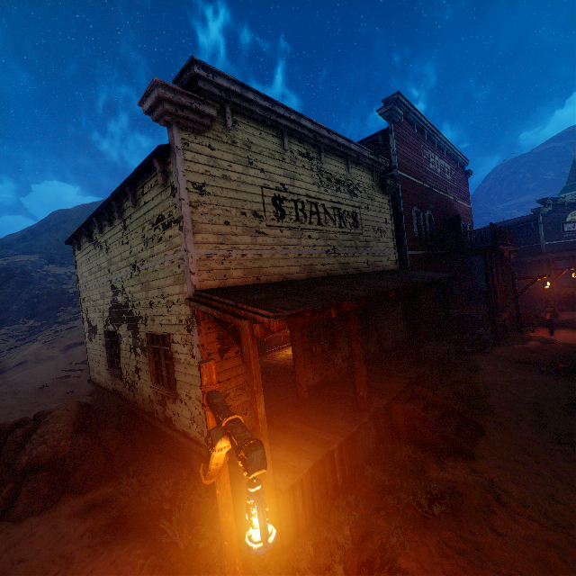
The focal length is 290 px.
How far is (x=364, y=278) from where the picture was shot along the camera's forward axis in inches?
349

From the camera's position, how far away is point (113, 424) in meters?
8.09

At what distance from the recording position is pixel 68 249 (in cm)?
4153

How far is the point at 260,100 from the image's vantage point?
281 inches

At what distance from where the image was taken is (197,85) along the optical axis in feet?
19.8

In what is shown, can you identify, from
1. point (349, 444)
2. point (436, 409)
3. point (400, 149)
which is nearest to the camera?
point (349, 444)

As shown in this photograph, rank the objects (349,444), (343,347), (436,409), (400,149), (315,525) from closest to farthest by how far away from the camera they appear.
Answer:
1. (315,525)
2. (349,444)
3. (436,409)
4. (343,347)
5. (400,149)

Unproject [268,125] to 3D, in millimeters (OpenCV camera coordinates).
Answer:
(-517, -4341, 7695)

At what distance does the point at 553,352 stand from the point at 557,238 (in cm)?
1994

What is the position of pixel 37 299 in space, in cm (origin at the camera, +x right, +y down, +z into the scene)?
(-2442, 110, 2806)

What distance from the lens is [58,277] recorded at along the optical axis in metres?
32.4

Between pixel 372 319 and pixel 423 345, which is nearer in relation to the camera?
pixel 423 345

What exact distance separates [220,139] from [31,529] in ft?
29.1

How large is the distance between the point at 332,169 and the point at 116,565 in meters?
10.8

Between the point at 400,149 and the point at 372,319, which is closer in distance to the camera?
the point at 372,319

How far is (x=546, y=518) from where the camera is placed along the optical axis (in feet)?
14.9

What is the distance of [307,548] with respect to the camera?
4266 millimetres

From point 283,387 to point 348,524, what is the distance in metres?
4.34

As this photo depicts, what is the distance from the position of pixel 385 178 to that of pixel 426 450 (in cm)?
1000

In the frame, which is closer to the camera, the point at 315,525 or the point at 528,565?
the point at 528,565

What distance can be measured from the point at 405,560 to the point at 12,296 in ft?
128

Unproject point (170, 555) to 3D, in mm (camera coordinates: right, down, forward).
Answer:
(-1918, 4372, 4703)

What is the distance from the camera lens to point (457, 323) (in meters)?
13.7
